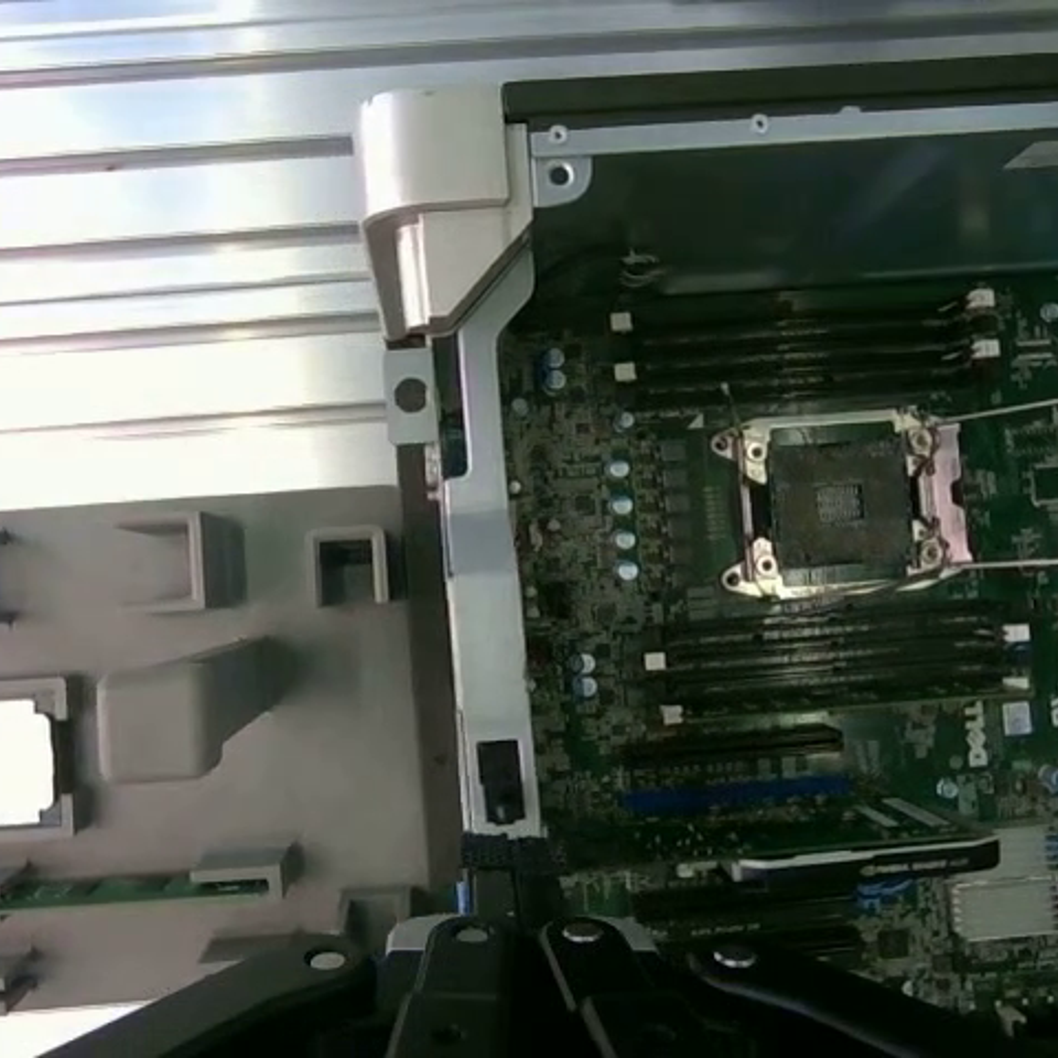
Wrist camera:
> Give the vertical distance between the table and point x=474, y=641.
6 inches
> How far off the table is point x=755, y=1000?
10 inches
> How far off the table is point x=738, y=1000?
10 inches
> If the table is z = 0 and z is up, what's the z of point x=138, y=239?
0 inches
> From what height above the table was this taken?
15 inches
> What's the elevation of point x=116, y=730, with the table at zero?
6 inches
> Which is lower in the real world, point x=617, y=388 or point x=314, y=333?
point x=314, y=333
